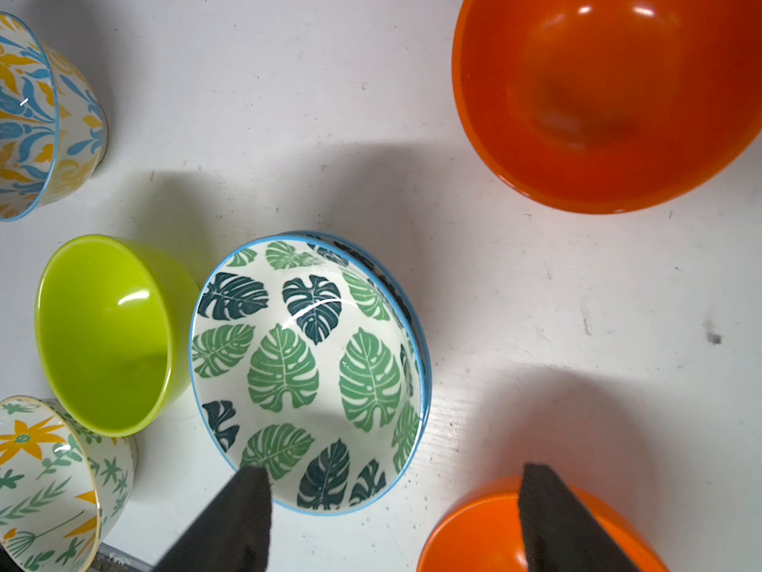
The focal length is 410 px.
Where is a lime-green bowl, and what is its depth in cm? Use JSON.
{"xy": [118, 294], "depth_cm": 27.2}
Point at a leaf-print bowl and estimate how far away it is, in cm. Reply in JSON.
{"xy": [309, 353], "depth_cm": 22.9}
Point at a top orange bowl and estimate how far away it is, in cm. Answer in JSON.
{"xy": [629, 36], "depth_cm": 18.4}
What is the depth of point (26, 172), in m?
0.286
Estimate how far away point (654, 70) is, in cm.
18.1
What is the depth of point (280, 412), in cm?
21.8
